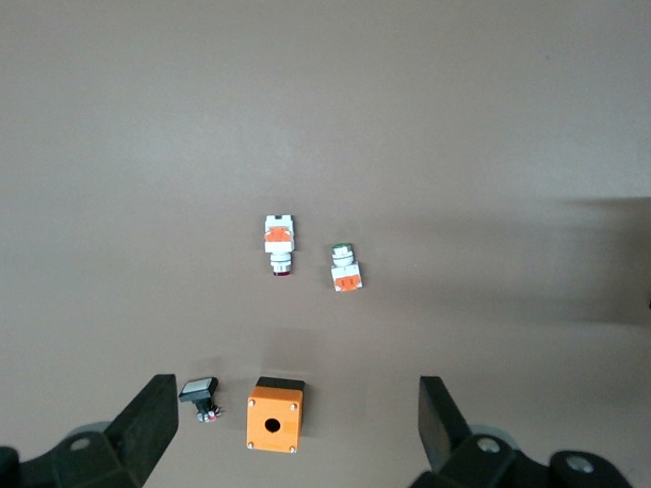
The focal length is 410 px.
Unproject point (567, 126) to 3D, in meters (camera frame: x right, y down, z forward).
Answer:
(0.319, -0.155, 0.541)

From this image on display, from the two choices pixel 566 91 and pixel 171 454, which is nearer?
pixel 566 91

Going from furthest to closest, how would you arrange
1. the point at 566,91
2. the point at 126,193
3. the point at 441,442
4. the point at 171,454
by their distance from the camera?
the point at 171,454
the point at 126,193
the point at 566,91
the point at 441,442

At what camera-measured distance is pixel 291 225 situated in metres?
0.57

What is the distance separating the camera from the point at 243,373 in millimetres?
622

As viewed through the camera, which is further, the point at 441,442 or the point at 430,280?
the point at 430,280

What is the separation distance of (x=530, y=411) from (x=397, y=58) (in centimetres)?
53.4

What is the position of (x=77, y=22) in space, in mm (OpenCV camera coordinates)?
(-345, -307, 567)

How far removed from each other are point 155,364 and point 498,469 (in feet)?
2.06

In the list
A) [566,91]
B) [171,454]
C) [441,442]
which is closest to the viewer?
[441,442]

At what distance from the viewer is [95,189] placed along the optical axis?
598 mm

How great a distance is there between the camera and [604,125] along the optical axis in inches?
21.17

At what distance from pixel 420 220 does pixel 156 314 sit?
413 millimetres

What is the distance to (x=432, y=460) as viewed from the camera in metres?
0.14

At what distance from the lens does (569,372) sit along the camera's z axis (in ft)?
1.92

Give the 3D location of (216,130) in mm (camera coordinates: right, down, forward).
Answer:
(-152, -158, 574)

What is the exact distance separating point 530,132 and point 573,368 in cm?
33.7

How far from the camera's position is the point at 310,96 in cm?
55.9

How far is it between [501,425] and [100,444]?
0.63 meters

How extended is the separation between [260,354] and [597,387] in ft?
1.60

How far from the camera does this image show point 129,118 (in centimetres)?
58.0

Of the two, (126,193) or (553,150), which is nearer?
(553,150)

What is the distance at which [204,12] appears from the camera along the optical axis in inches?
21.79
